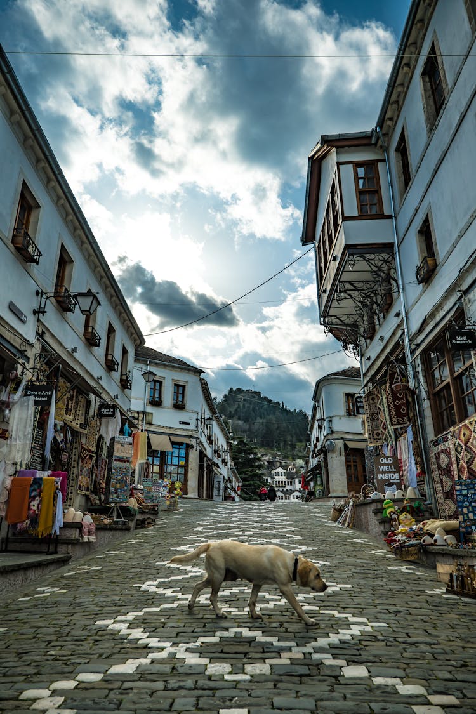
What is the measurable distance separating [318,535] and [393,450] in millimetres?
4163

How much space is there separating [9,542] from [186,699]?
750cm

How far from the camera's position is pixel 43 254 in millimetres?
12273

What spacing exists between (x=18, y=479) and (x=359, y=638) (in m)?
6.95

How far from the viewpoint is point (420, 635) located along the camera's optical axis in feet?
15.6

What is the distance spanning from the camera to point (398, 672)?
3.78m

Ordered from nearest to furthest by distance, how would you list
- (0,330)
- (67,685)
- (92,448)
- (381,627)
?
(67,685)
(381,627)
(0,330)
(92,448)

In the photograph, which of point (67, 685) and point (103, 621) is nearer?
point (67, 685)

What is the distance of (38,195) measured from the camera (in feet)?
39.4

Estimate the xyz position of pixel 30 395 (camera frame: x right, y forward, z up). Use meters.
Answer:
(-4.25, 10.11, -0.79)

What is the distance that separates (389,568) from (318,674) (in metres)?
5.42

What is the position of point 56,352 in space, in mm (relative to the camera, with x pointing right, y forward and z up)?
(-4731, 12820, 116)

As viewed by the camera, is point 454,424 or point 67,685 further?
point 454,424

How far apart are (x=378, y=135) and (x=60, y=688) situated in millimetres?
16649

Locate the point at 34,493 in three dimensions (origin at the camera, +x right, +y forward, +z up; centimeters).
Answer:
(-381, 923, -256)

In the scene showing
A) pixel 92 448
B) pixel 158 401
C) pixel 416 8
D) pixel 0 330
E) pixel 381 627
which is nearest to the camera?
pixel 381 627

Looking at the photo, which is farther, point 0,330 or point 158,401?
point 158,401

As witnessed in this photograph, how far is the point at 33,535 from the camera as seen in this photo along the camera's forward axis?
31.2 feet

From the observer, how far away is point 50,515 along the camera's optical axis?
9.24 metres

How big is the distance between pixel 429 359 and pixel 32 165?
1096cm

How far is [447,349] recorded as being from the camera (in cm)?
1171

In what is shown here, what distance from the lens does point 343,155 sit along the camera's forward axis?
1631cm

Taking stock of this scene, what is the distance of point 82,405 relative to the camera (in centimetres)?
1454
